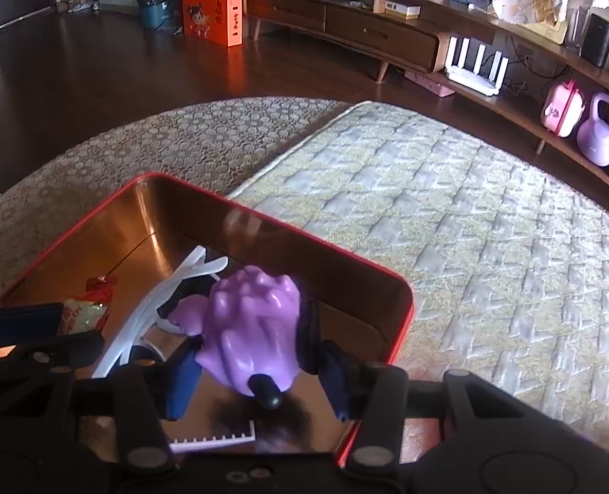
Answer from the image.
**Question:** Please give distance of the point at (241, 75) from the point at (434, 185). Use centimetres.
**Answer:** I get 157.5 cm.

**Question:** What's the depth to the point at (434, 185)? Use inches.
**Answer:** Its depth is about 13.5 in.

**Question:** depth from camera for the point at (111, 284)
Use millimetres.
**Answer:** Its depth is about 172 mm.

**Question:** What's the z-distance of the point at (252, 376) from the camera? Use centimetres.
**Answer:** About 12.3 cm.

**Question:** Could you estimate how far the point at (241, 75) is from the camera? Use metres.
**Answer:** The point at (241, 75) sits about 1.665 m away.

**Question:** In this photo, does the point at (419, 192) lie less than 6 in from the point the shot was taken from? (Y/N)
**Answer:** N

